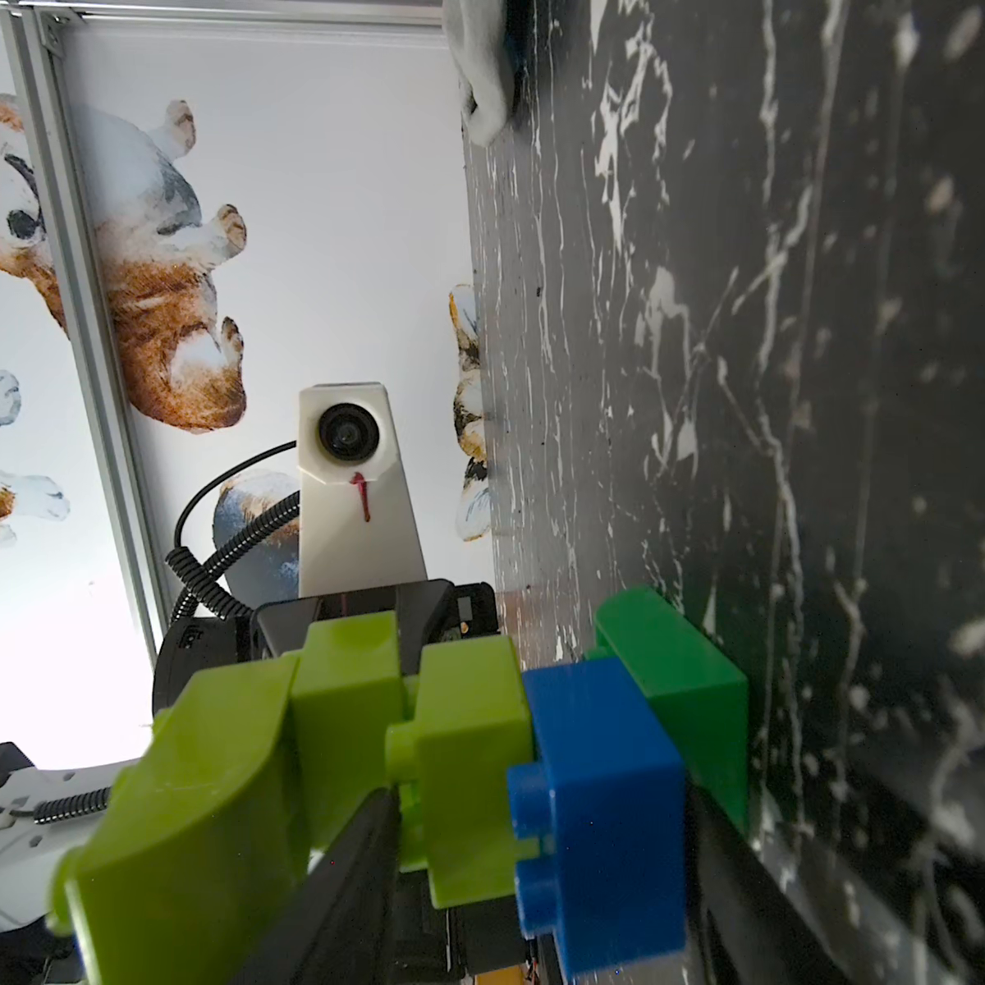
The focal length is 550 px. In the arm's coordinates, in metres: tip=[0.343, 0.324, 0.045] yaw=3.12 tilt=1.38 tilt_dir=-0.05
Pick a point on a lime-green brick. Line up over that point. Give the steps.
Lime-green brick: pixel (465, 736)
Where the gripper would land: (547, 814)
Error right in the picture ~ 0.000 m
Error up in the picture ~ 0.018 m
Picture right, in the arm's axes = (cos(yaw), sin(yaw)) = (cos(3.12), sin(3.12)) = (-1.000, 0.022)
Picture up, in the arm's axes = (-sin(yaw), cos(yaw)) = (-0.022, -1.000)
Move = error right * picture right + error up * picture up = 0.000 * (-1.000, 0.022) + 0.018 * (-0.022, -1.000) = (0.000, -0.018) m
New position = tip + move = (0.343, 0.324) + (0.000, -0.018) = (0.343, 0.306) m
Distance to move = sqrt(0.000**2 + (-0.018)**2) = 0.018 m
Lined up to begin with (within 0.02 m)? 0.018 < 0.02, so yes
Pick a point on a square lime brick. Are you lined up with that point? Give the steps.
Square lime brick: pixel (350, 703)
Where the gripper would land: (547, 814)
Error right in the picture ~ -0.014 m
Error up in the picture ~ 0.015 m
Picture right, in the arm's axes = (cos(yaw), sin(yaw)) = (cos(3.12), sin(3.12)) = (-1.000, 0.022)
Picture up, in the arm's axes = (-sin(yaw), cos(yaw)) = (-0.022, -1.000)
Move = error right * picture right + error up * picture up = -0.014 * (-1.000, 0.022) + 0.015 * (-0.022, -1.000) = (0.014, -0.015) m
New position = tip + move = (0.343, 0.324) + (0.014, -0.015) = (0.357, 0.309) m
Distance to move = sqrt(0.014**2 + (-0.015)**2) = 0.021 m
Lined up (within 0.02 m)? 0.021 >= 0.02, so no
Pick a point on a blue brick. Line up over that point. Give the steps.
Blue brick: pixel (602, 894)
Where the gripper would land: (547, 814)
Error right in the picture ~ 0.018 m
Error up in the picture ~ 0.006 m (measured parallel to the ground, though from here the point appears below the landing spot)
Picture right, in the arm's axes = (cos(yaw), sin(yaw)) = (cos(3.12), sin(3.12)) = (-1.000, 0.022)
Picture up, in the arm's axes = (-sin(yaw), cos(yaw)) = (-0.022, -1.000)
Move = error right * picture right + error up * picture up = 0.018 * (-1.000, 0.022) + 0.006 * (-0.022, -1.000) = (-0.018, -0.006) m
New position = tip + move = (0.343, 0.324) + (-0.018, -0.006) = (0.325, 0.318) m
Distance to move = sqrt((-0.018)**2 + (-0.006)**2) = 0.019 m
Lined up to begin with (within 0.02 m)? 0.019 < 0.02, so yes
